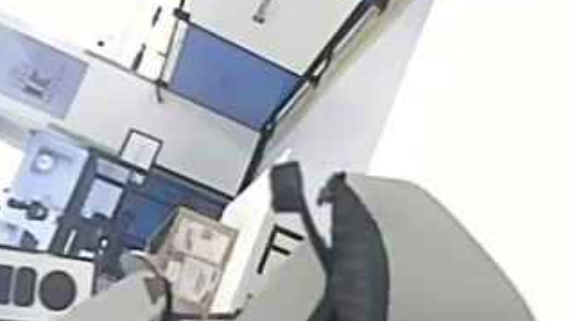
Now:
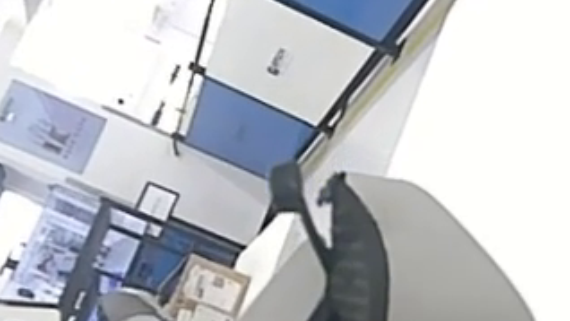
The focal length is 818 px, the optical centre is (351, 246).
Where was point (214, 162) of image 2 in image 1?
[198, 110]
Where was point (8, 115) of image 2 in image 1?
out of view
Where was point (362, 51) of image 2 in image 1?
[349, 1]
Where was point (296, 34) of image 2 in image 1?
out of view
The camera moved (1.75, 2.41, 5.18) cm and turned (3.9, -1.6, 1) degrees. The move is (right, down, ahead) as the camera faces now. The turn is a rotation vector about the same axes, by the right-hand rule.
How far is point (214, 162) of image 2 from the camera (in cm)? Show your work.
In image 1: (198, 110)
Lens distortion: small
Corrected for the turn = (198, 110) rotated by (-3.9, 1.6, -1) degrees = (221, 170)
Shift in y = 170 − 162 = 8 px, too small to triangulate
Depth by eye ≈ 516.9 cm
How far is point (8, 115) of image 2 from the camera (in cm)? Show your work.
In image 1: out of view, so can't triangulate
Depth by eye ≈ 469.2 cm
